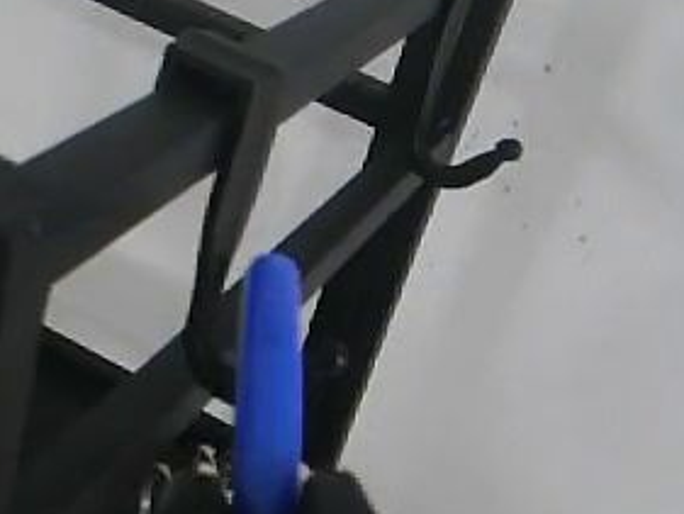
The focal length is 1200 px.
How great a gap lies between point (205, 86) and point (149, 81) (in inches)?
12.84

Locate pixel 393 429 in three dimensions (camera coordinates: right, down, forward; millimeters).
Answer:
(21, 71, 493)

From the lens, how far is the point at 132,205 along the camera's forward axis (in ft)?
0.46

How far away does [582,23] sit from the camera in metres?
0.40

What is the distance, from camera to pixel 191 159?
0.504ft

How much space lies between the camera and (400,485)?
503 mm

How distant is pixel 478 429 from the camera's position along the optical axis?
0.48 meters

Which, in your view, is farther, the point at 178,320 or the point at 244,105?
the point at 178,320

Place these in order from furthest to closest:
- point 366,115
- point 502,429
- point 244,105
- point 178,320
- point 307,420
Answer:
point 178,320 → point 502,429 → point 307,420 → point 366,115 → point 244,105

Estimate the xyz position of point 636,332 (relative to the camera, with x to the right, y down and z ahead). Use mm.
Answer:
(104, 27, 433)

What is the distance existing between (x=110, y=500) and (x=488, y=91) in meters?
0.26

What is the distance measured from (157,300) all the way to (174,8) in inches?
7.43

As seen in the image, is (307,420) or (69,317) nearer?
(307,420)

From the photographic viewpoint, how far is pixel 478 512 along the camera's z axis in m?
0.49

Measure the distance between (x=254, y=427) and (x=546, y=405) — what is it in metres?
0.36

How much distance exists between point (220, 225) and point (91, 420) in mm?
45

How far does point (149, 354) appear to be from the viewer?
0.54m

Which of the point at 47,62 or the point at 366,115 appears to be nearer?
the point at 366,115

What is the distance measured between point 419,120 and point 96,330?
0.982 ft

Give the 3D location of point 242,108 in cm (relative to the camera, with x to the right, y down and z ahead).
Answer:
(-1.3, -2.0, 15.9)

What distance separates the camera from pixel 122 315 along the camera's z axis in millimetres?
532

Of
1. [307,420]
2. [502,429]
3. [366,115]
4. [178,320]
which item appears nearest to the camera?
[366,115]

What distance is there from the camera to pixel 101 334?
0.54 metres
